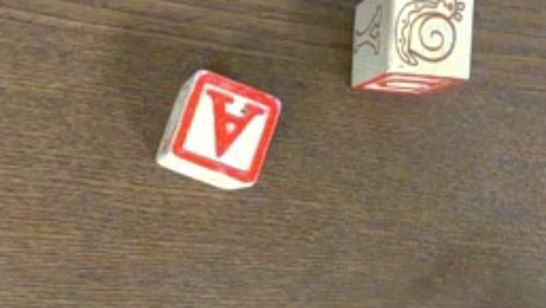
**Checking: how far is pixel (285,35) from my camera right now, in centimetres?**
27.1 centimeters.

**Pixel (92,294) is how far from the camera, in centimetres?**
23.8 centimeters.

**Give the depth of pixel (385,64) relative to the camera. (Unit: centimetres)**
24.9 centimeters.

**Based on this photo, what's the distance between pixel (449,60) and pixel (256,37), in centimetres?**
6.8 centimeters.

**Measure the straight-line distance from pixel (362,292) to pixel (222,302). (Unit: centimetres)**
5.5 centimeters.

**Work out how far pixel (362,292) is from the camera's viewpoint. (Unit: centimetres)**
26.9 centimeters.

**Please give distance of pixel (92,294) from pixel (385,64). (Unit: centimetres)**
12.9 centimeters.

